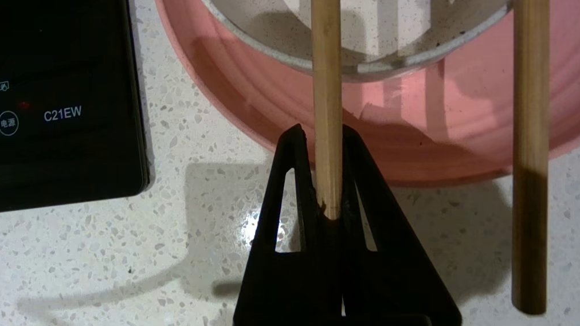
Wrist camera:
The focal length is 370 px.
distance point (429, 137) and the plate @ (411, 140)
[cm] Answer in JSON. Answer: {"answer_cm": 0.7}
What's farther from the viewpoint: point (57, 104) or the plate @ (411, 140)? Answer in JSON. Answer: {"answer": "point (57, 104)"}
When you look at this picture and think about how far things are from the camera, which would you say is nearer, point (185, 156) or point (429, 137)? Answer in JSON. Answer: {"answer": "point (429, 137)"}
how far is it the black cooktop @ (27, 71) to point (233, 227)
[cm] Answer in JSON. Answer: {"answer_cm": 12.6}
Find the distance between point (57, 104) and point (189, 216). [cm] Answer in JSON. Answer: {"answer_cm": 8.3}
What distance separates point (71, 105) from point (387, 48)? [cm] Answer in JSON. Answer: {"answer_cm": 14.6}
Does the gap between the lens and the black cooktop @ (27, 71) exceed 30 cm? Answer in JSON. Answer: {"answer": false}
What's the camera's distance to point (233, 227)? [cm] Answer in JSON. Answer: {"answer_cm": 16.8}
